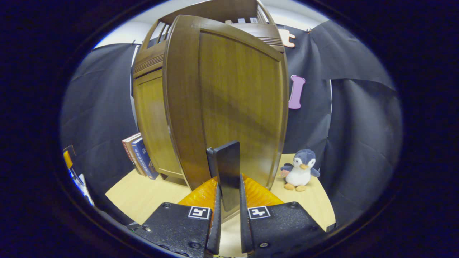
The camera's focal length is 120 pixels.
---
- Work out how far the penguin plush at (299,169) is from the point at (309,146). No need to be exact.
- My estimate is 552 mm.
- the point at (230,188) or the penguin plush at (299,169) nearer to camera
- Closer: the point at (230,188)
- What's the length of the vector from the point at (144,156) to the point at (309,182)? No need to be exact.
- Looks like 906 mm.
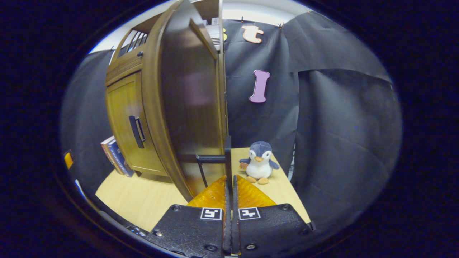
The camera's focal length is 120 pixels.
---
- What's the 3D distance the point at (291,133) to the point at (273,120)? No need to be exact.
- roughly 213 mm
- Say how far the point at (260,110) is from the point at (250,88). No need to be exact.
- It's about 207 mm.
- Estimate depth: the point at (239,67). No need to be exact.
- 768 mm.
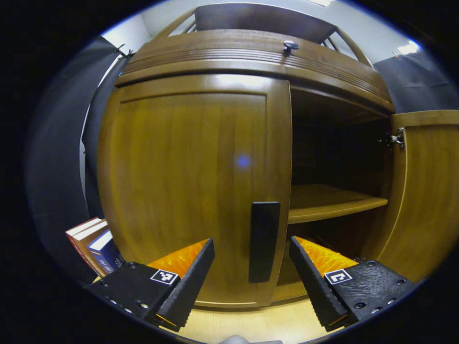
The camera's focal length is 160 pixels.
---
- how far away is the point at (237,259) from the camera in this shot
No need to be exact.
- It's roughly 200 mm from the lens.
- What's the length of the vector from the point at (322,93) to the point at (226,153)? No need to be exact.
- Straight line: 197 mm.
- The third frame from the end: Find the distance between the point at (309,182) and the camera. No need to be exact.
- The depth is 456 mm.
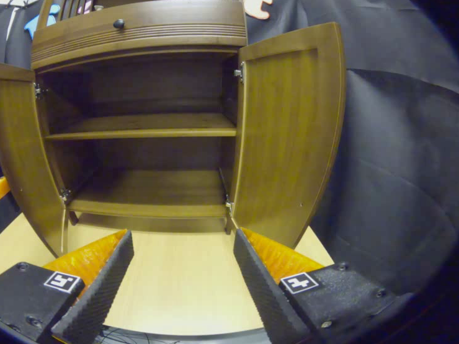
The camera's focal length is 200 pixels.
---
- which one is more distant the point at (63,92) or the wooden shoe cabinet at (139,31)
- The point at (63,92) sits farther back.
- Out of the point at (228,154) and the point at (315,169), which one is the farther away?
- The point at (228,154), I'd say.
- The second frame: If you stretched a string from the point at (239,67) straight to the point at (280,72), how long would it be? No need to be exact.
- roughly 340 mm
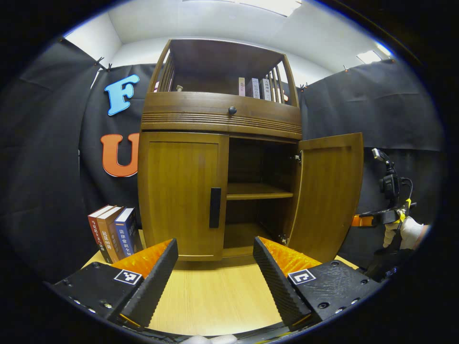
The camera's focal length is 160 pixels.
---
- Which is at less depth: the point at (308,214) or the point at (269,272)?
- The point at (269,272), I think.
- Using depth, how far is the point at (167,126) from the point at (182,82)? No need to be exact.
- ~593 mm
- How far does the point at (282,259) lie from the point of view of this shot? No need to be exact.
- 101 mm, roughly.
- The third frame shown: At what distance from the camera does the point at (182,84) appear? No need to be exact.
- 173 mm, roughly.
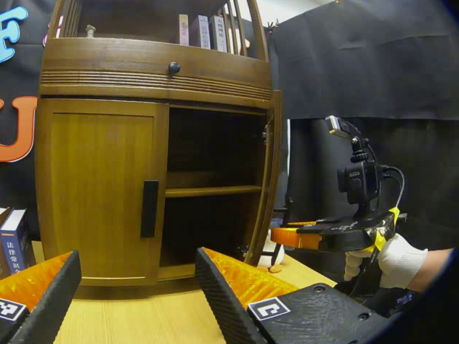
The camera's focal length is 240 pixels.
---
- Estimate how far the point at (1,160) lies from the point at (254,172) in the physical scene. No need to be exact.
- Close to 942 mm.
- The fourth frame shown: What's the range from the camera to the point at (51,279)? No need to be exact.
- The depth is 51 mm.
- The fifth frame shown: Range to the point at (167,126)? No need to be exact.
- Estimated at 426 mm.
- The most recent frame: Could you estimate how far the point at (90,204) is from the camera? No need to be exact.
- I'd say 430 mm.
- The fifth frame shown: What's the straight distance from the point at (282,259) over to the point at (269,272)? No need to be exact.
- Straight line: 16 mm.
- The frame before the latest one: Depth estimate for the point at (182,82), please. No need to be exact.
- Its depth is about 769 mm.
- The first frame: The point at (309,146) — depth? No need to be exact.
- It's about 807 mm away.
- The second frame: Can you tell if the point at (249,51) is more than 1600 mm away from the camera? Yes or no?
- no
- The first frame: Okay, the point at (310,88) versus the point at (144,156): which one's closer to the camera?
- I'd say the point at (144,156).
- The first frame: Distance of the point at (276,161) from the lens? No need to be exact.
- Around 337 mm.
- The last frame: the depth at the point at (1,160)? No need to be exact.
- I'd estimate 568 mm.
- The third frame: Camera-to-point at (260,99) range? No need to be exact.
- Its depth is about 179 mm.
